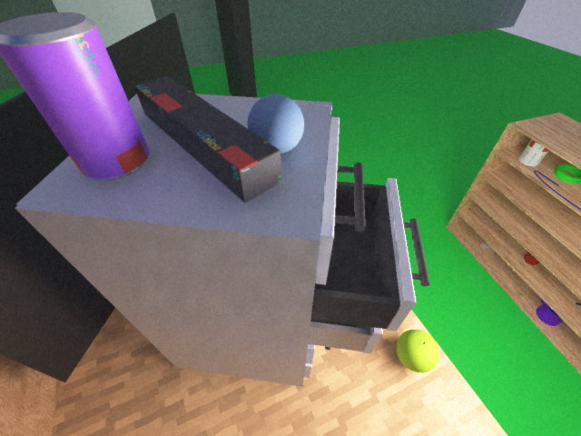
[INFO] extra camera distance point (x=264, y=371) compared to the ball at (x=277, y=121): 26.8 cm
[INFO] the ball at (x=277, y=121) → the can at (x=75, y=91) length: 15.6 cm
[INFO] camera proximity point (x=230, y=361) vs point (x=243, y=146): point (x=243, y=146)
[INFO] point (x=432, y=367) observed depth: 55.7 cm
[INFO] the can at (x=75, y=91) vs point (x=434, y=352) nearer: the can at (x=75, y=91)
